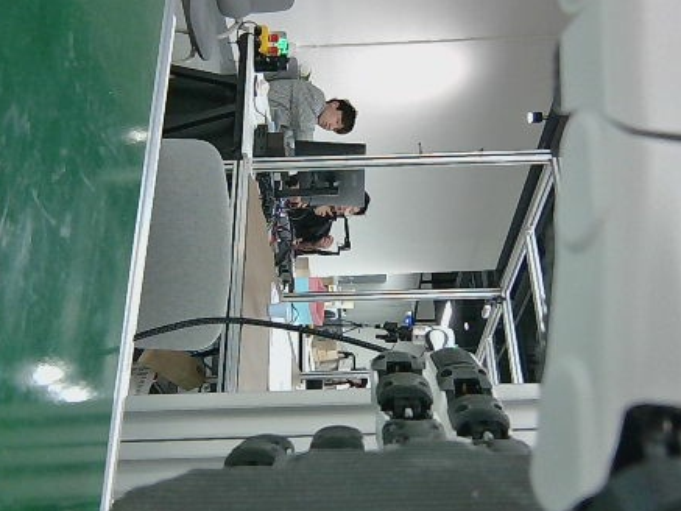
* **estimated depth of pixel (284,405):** 47cm
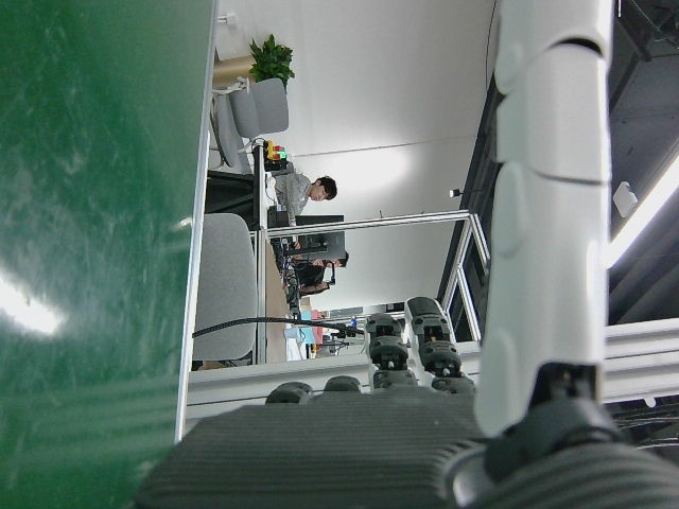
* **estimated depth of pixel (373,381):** 21cm
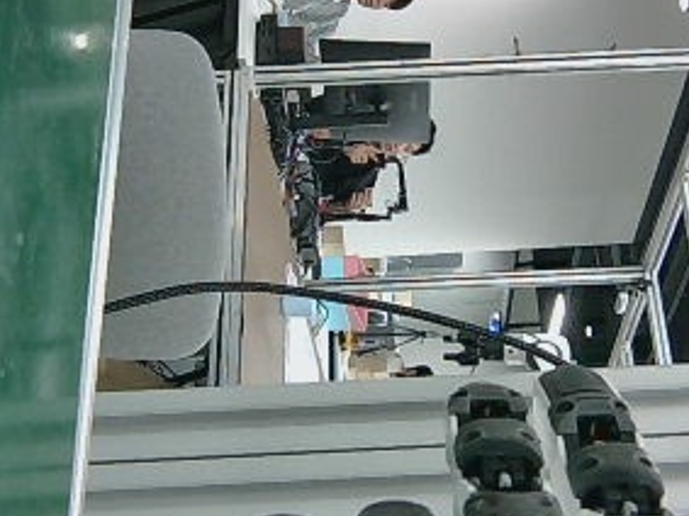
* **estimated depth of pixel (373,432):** 47cm
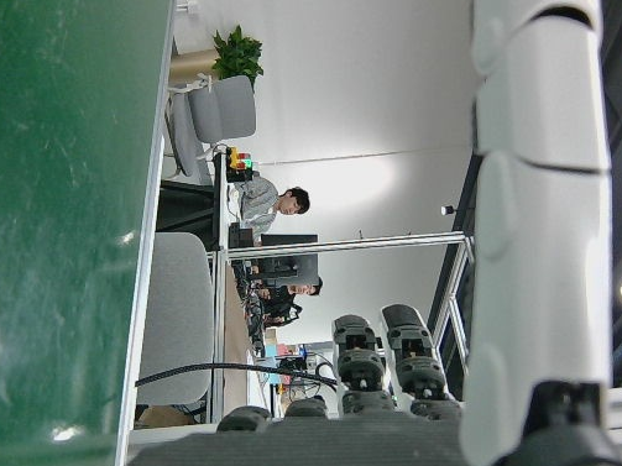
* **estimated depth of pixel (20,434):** 19cm
